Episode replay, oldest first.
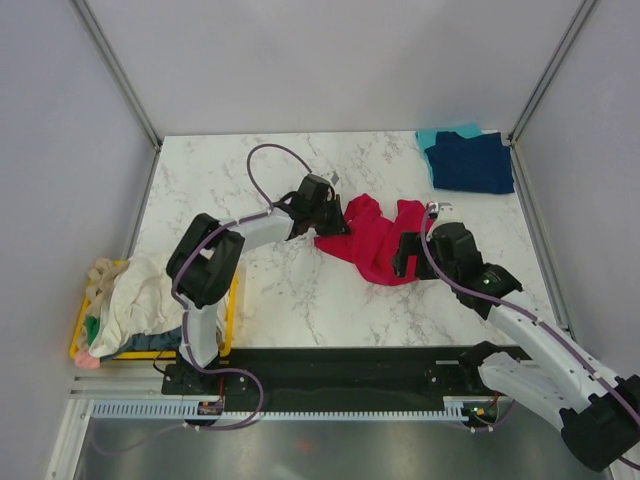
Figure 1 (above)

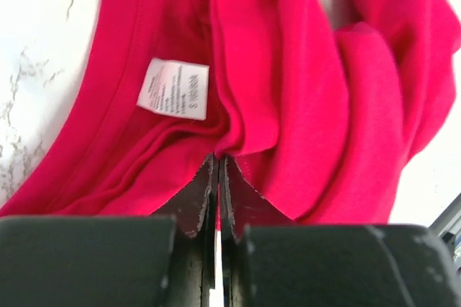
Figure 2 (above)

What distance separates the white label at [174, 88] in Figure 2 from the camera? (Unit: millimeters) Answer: About 142 mm.
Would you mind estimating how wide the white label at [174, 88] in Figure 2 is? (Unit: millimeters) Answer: About 25 mm.
